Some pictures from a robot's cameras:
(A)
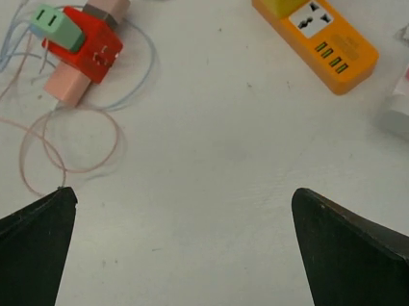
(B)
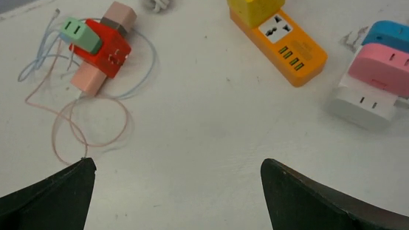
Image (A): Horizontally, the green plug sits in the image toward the left.
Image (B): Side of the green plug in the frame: left.
